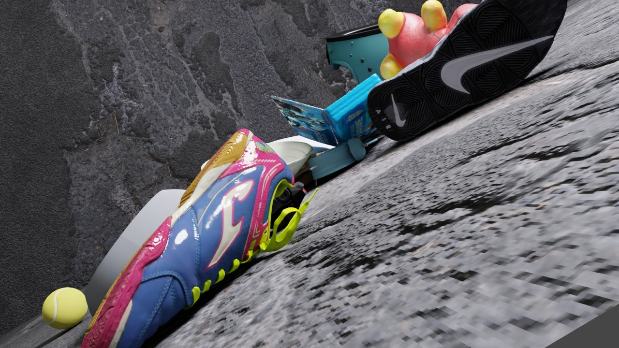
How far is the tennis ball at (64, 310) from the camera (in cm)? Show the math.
Opposite edges: (41, 308), (88, 308)
Actual size ≈ 7.5 cm
Apparent size = 88 - 41 = 47 px
Focal length ≈ 440 px
Depth = focal length * actual size / apparent size = 440 * 7.5 / 47 = 70.2 cm
